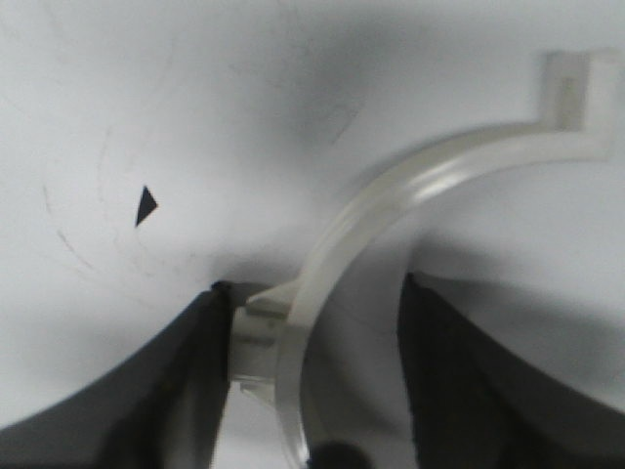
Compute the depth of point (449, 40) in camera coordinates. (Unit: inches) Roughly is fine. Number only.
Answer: 4
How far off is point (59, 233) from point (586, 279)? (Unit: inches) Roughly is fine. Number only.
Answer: 5
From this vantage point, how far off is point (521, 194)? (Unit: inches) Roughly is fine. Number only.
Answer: 5
